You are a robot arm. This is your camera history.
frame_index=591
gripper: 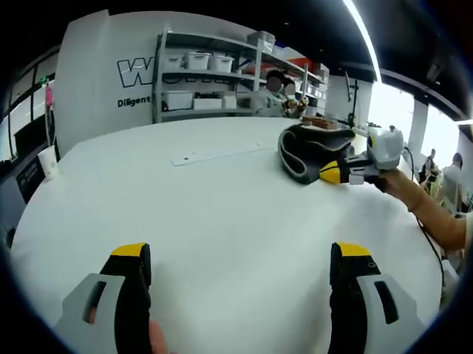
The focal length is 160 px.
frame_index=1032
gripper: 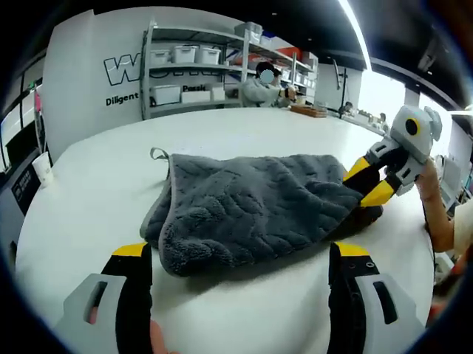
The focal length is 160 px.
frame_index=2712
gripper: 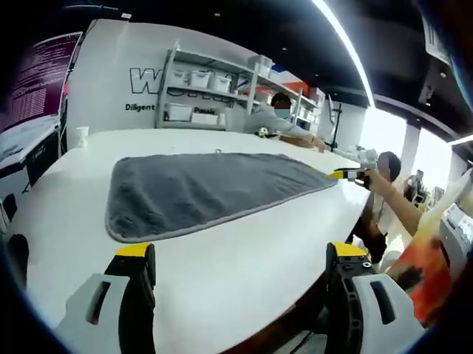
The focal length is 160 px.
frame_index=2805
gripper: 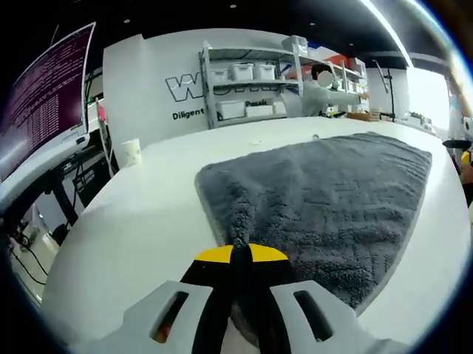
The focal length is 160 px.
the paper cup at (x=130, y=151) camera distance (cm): 43.8
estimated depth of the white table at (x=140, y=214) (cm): 18.8
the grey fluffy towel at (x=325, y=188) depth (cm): 17.7
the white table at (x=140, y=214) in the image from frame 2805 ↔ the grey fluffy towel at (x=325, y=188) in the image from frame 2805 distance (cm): 25.4
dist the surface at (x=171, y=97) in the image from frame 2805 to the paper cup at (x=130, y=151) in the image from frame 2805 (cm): 220.2
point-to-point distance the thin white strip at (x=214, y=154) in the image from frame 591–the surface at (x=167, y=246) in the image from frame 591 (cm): 27.0
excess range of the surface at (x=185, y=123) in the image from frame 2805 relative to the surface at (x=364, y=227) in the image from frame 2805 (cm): 227.5
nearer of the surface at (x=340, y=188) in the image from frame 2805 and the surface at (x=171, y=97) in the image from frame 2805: surface at (x=340, y=188) in the image from frame 2805
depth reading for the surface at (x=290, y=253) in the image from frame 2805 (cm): 10.4
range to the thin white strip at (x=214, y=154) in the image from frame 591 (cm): 37.7
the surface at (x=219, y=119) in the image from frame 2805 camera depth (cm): 225.7
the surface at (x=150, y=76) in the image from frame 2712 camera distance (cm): 190.2
